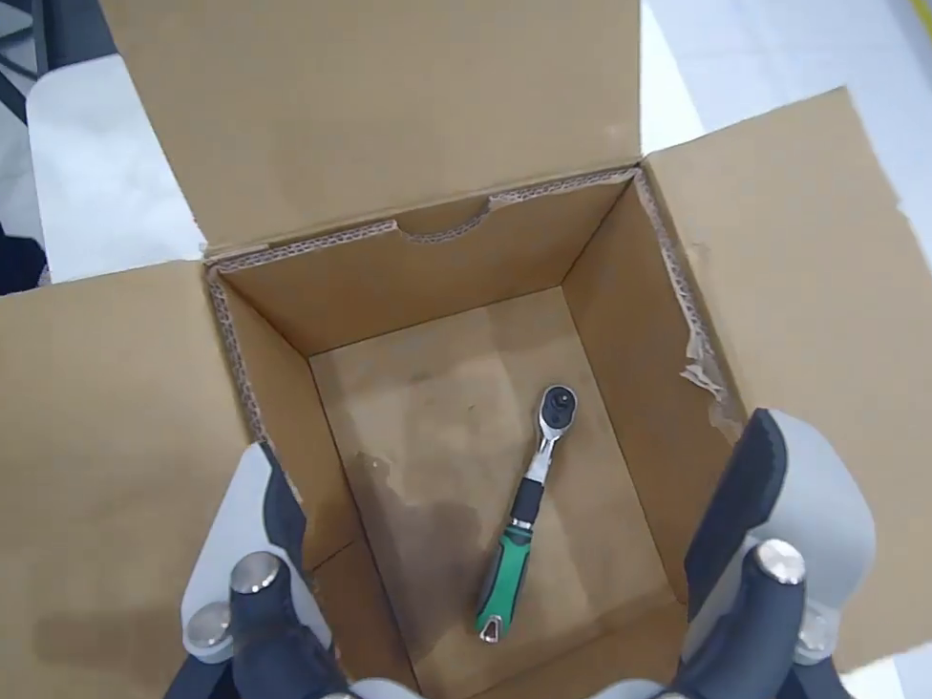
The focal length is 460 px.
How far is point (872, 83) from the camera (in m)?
1.381
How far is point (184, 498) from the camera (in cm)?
18.1
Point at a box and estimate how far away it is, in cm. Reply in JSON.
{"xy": [391, 98], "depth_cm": 19.7}
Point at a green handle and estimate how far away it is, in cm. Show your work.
Position in the image: (505, 578)
Edge pixels: (487, 640), (520, 528)
Size in the image = sqrt((520 - 487)**2 + (640 - 528)**2) = 117 px
Actual size ~ 8.4 cm
Depth = focal length * actual size / size in the image = 460 * 8.4 / 117 = 33.0 cm
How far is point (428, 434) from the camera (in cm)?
36.4
